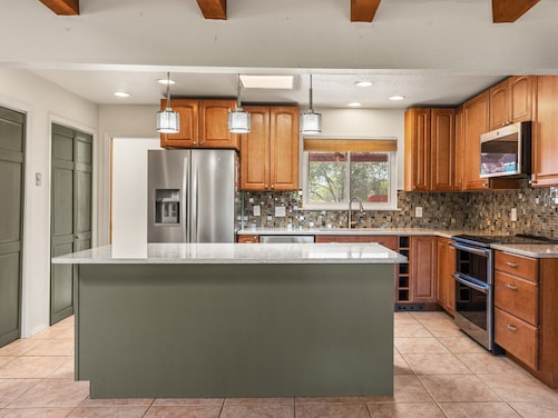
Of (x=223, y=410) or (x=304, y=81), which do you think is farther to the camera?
(x=304, y=81)

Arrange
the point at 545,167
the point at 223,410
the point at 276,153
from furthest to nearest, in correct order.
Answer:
1. the point at 276,153
2. the point at 545,167
3. the point at 223,410

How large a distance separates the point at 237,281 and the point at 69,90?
307cm

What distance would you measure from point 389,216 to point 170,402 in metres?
3.44

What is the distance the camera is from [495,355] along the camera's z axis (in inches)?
130

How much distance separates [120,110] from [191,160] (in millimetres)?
1233

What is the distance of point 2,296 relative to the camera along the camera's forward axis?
3.66 meters

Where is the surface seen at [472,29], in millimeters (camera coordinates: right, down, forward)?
(1169, -1084, 2596)

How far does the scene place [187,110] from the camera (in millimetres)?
4664

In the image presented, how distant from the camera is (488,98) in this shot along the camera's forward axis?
4057mm

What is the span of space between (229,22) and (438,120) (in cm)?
308

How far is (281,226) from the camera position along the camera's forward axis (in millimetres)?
5263

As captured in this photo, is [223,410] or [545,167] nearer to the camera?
[223,410]

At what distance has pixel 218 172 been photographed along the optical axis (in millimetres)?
4534

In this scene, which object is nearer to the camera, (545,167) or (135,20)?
(135,20)

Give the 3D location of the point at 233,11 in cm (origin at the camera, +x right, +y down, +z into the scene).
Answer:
(-27, -116, 262)

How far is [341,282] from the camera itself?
265 cm

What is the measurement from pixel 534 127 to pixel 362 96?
1792 mm

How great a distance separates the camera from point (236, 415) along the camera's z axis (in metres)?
2.44

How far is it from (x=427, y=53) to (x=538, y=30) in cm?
69

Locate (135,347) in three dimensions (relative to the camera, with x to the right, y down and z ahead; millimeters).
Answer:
(-865, 839, 2708)

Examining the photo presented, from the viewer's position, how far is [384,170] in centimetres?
532

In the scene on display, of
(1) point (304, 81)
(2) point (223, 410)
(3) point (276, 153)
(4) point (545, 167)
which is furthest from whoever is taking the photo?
(3) point (276, 153)
